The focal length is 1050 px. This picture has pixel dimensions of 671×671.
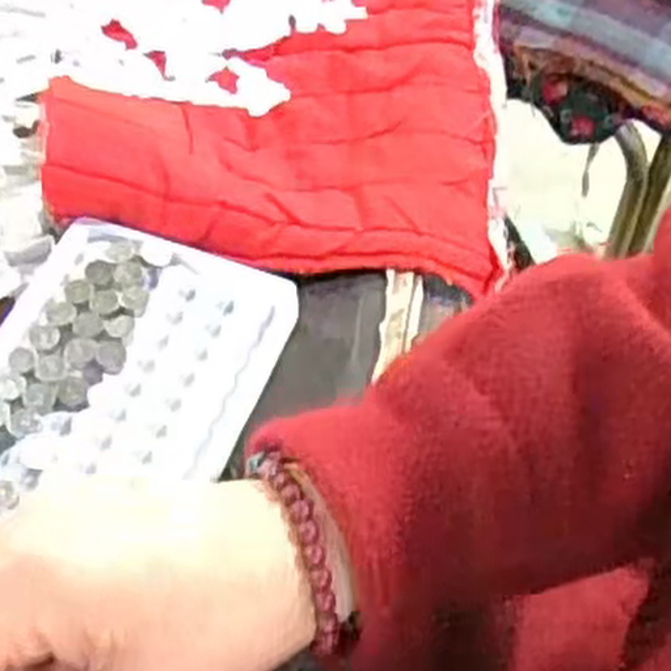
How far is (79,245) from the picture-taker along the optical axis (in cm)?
41.7

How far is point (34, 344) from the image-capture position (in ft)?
1.249

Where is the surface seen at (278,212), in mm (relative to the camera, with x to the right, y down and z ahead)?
(-23, -49, 429)

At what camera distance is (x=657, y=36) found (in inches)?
33.91

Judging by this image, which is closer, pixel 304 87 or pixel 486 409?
pixel 486 409

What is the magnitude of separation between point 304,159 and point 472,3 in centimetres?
13.7

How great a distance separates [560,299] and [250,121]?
21.2cm

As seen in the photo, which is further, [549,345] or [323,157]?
[323,157]

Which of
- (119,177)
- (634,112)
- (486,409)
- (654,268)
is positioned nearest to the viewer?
(486,409)

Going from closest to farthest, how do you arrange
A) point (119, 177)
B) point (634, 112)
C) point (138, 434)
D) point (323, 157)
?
point (138, 434) → point (119, 177) → point (323, 157) → point (634, 112)

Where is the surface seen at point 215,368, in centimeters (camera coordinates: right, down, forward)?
(-4.4, 1.2, 38.9)

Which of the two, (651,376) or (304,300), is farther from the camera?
(304,300)

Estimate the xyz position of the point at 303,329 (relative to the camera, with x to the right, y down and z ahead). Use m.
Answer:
(-0.013, -0.002, 0.418)

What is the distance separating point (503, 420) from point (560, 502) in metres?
0.029

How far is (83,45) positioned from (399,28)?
0.147 metres

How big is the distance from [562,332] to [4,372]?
0.198m

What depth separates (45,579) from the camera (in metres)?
0.249

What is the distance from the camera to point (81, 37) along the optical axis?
0.489 meters

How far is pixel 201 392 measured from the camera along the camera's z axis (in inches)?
15.10

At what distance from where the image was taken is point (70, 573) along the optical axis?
0.825 ft

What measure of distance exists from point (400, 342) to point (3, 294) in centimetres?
15.6

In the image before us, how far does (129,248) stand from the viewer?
1.335 ft

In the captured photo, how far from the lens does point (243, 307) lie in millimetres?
402
